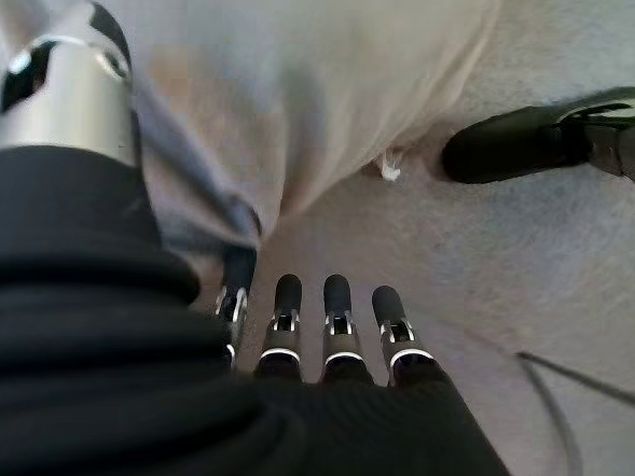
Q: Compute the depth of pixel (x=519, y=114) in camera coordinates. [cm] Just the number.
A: 37.3
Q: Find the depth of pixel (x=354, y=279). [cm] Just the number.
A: 50.3
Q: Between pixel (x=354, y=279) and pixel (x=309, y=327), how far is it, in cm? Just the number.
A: 11.8
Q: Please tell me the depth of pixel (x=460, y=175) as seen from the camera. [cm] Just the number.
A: 40.0
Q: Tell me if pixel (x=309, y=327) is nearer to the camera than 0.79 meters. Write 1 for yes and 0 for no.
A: 1
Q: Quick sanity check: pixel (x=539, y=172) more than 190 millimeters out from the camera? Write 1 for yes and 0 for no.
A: 1
